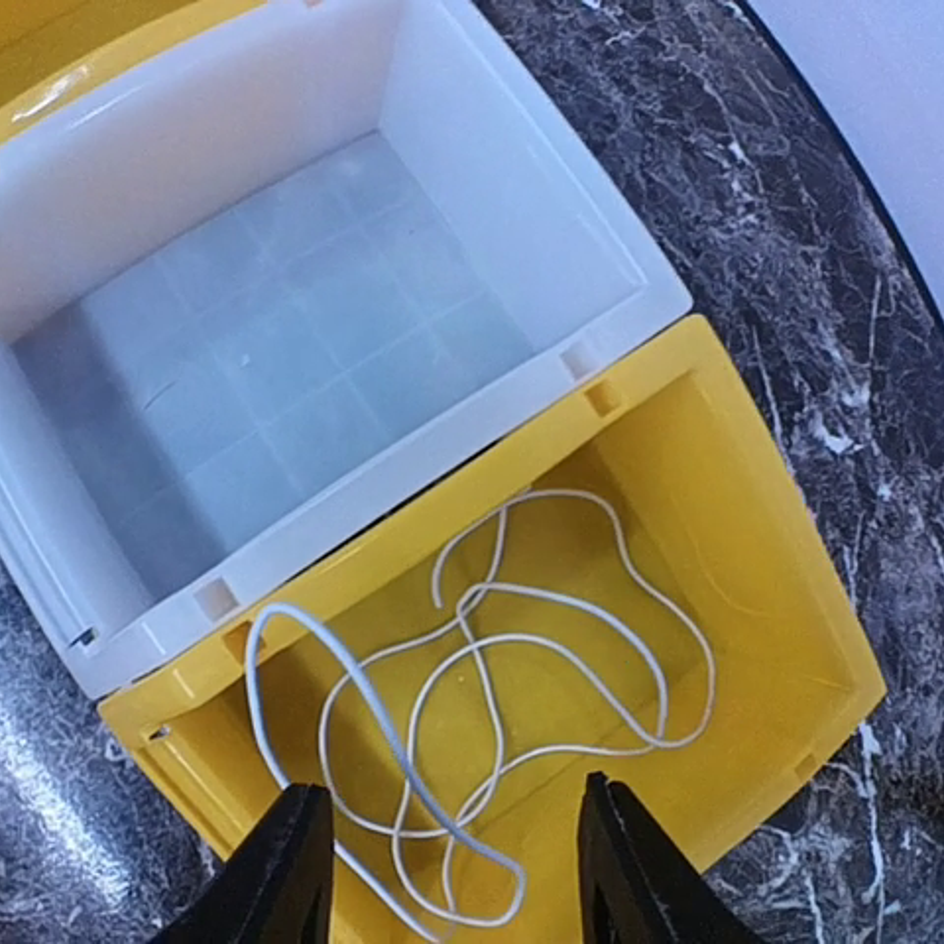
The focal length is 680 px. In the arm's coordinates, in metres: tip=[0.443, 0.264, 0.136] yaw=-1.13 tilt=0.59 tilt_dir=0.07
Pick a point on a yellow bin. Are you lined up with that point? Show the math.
Yellow bin: at (665, 437)
Spot straight below the gripper: (371, 676)
Offset right in the picture ≈ 0.072 m
Offset up in the picture ≈ 0.069 m
Picture right, in the arm's axes = (cos(yaw), sin(yaw)) = (cos(-1.13), sin(-1.13)) = (0.427, -0.904)
Picture up, in the arm's axes = (-sin(yaw), cos(yaw)) = (0.904, 0.427)
Move = offset right × picture right + offset up × picture up = 0.072 × (0.427, -0.904) + 0.069 × (0.904, 0.427) = (0.093, -0.036) m
New position = tip + move = (0.443, 0.264) + (0.093, -0.036) = (0.536, 0.228) m
Distance to move = √(0.093² + (-0.036)²) = 0.100 m
Lined up (within 0.02 m)? 0.100 ≥ 0.02, so no
